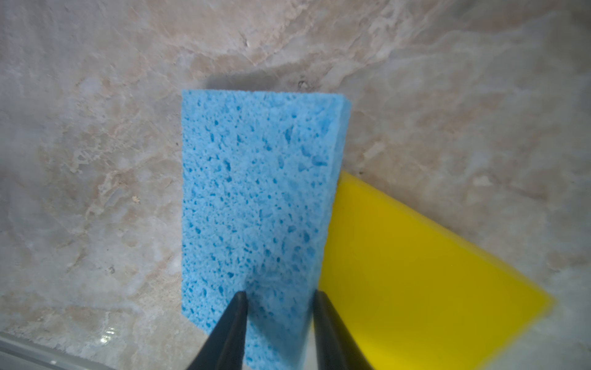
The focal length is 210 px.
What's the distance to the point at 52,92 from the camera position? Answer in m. around 0.124 m
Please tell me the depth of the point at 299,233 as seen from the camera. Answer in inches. around 3.1 in
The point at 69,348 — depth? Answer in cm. around 18.2 cm
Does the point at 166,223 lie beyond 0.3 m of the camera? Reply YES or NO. NO
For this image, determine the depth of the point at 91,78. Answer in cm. around 11.8 cm
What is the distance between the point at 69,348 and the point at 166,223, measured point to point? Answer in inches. around 6.5 in
